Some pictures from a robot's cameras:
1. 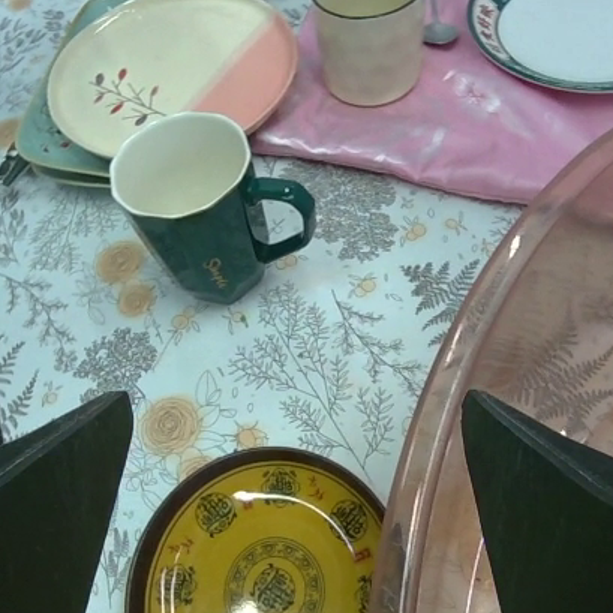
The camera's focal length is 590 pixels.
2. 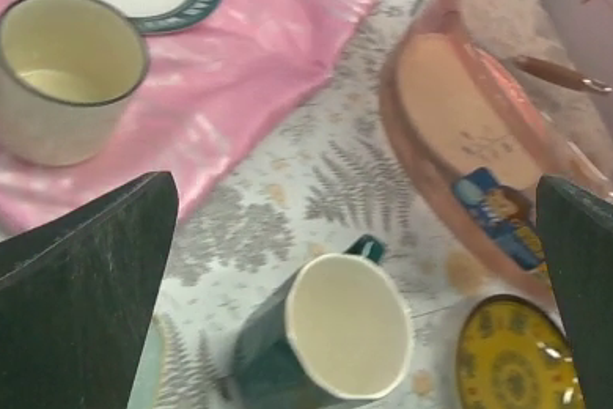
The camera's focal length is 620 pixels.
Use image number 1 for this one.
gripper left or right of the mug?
Right

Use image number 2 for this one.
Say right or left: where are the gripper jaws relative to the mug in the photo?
Right

